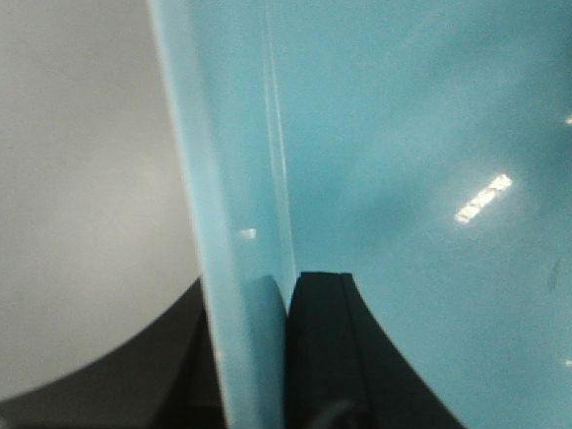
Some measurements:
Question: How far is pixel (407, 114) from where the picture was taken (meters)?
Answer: 0.171 meters

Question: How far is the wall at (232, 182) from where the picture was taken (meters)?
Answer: 0.176 meters

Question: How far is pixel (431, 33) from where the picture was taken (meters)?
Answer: 0.166 meters

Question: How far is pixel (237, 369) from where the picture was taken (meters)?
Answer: 0.076 meters

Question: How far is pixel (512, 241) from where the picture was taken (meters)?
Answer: 0.166 meters

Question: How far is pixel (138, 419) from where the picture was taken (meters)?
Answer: 0.056 meters

